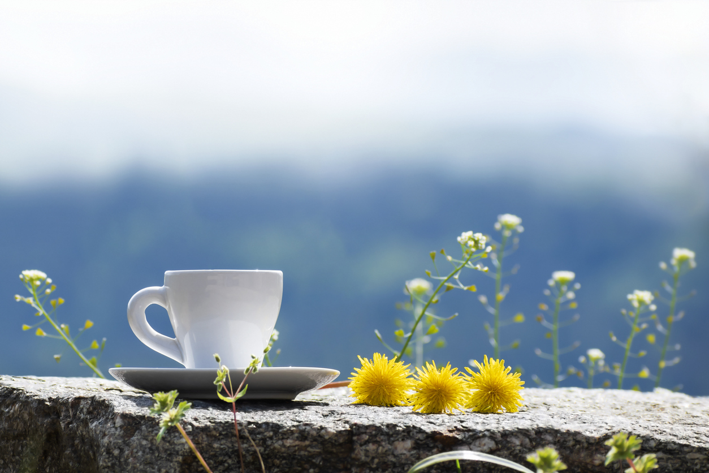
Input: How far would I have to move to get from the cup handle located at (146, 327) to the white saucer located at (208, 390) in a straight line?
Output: ~7.6 cm
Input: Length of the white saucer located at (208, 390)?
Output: I make the white saucer located at (208, 390) about 11.4 cm.
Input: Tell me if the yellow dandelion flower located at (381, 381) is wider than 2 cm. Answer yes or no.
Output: yes
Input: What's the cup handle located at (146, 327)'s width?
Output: Best guess: 2.3 cm.
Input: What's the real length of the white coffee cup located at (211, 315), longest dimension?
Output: Estimated 8.4 cm.
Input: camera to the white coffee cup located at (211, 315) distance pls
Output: Looks like 42.7 cm.
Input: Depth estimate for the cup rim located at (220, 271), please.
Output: Around 42.1 cm.
